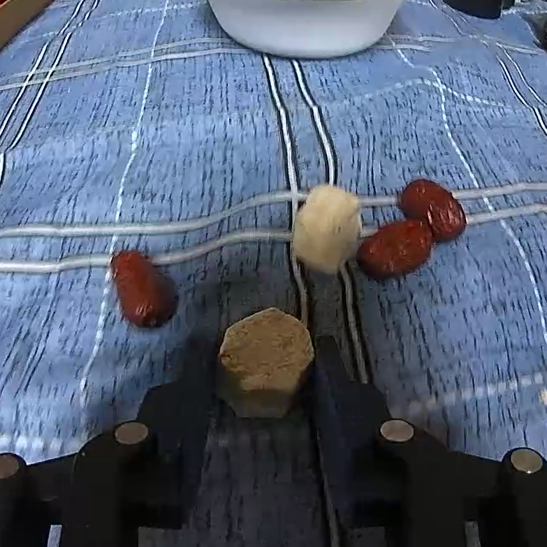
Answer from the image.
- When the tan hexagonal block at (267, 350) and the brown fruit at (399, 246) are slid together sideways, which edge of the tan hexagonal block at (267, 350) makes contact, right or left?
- right
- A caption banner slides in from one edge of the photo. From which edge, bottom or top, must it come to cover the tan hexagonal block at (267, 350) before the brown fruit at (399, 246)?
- bottom
